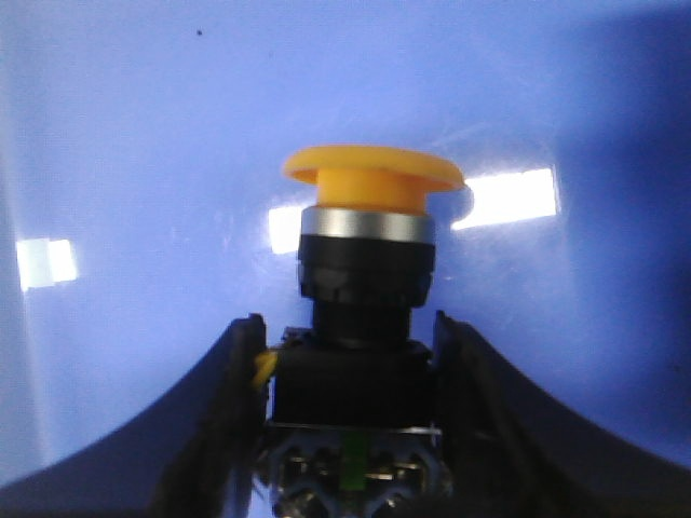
Q1. How far is the surface at (x=524, y=491) from me, looking through this camera, in mm? Digits only.
A1. 72

Q2. At what distance from the camera does the surface at (x=332, y=97) appear, in mm? Digits only.
A2. 158

Q3. Report the depth difference of the surface at (x=311, y=98) with respect to the surface at (x=156, y=461). (in mm) Digits only.
A3. 94

Q4. Give me the depth of the surface at (x=337, y=131). (in mm) Digits only.
A4. 158

Q5. Length of the straight line joining the surface at (x=524, y=491) and the surface at (x=351, y=243), in mm? Digits only.
A5. 54

Q6. Can you tell me whether the surface at (x=351, y=243) or the surface at (x=422, y=85) is closer to the camera?
A6. surface at (x=351, y=243)

